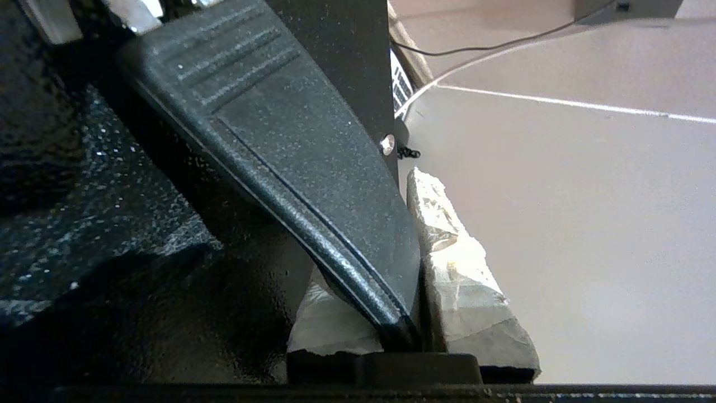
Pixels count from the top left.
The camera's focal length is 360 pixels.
Of the surface at 441,40 and the surface at 221,317, which lies nearer to the camera? Answer: the surface at 221,317
what is the distance from camera to the surface at 493,143 minus the distance to the surface at 582,43
Give it in cm. Round it. Spell it out. Answer: twenty-two centimetres
Based on this photo, what's the distance between the surface at 582,43 and the surface at 611,138? Give it in cm. Round it. Spell it out. Answer: twenty-one centimetres
What distance is there between the surface at 441,40 and the surface at 493,143? Give it in cm. Round it. Spell it out. Answer: twenty-three centimetres
